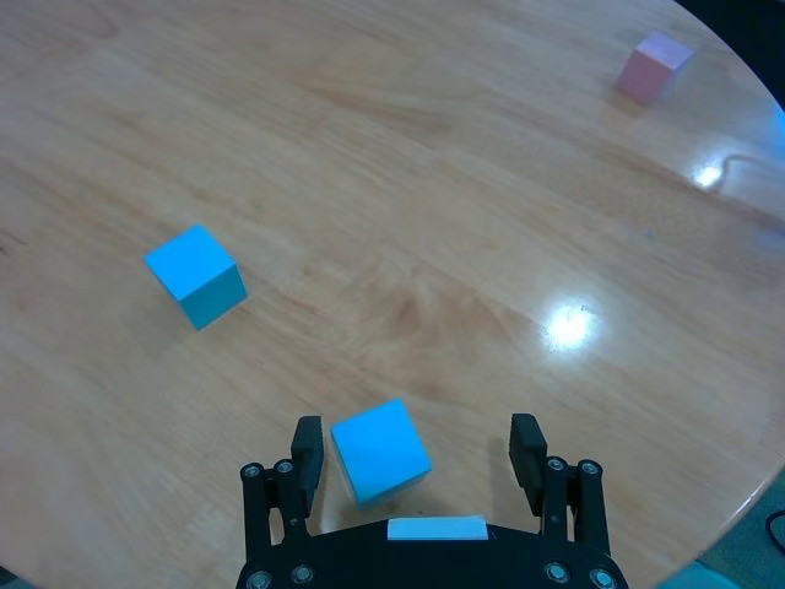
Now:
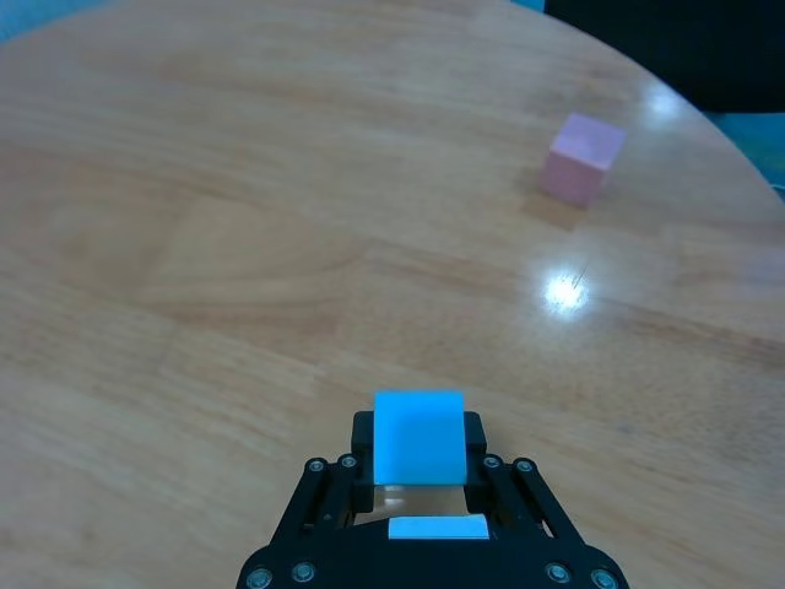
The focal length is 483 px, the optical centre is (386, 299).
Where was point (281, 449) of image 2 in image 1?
[401, 190]
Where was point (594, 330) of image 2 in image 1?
[639, 177]
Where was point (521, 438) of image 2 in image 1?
[574, 224]
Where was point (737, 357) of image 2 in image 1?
[740, 216]
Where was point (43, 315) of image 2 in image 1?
[235, 78]
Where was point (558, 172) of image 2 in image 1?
[636, 71]
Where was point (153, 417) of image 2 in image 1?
[310, 153]
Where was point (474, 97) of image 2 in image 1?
[578, 21]
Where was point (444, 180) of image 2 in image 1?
[546, 67]
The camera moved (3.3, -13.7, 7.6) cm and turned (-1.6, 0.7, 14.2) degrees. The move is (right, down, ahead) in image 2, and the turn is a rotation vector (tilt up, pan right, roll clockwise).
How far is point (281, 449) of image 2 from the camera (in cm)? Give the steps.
Match in image 1: (401, 190)
Lens distortion: small
Without the rotation = (401, 190) rotated by (1.6, -0.7, -14.2) degrees = (366, 176)
Disparity in y = 176 - 449 = -273 px
Pixels from centre = 176 - 299 = -123 px
Depth = (focal length * move down - pixels from centre * move ahead) / disparity = (483 * (-13.7) - (-123) * 7.6) / (-273) = (-6617.1 - (-934.8)) / (-273) = -5682.3 / (-273) = 20.8 cm
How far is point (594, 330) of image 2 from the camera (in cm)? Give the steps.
Match in image 1: (639, 177)
Lens distortion: small
Without the rotation = (639, 177) rotated by (1.6, -0.7, -14.2) degrees = (595, 105)
Disparity in y = 105 - 330 = -225 px
Pixels from centre = 105 - 299 = -194 px
Depth = (focal length * move down - pixels from centre * move ahead) / disparity = (483 * (-13.7) - (-194) * 7.6) / (-225) = (-6617.1 - (-1474.4)) / (-225) = -5142.7 / (-225) = 22.9 cm
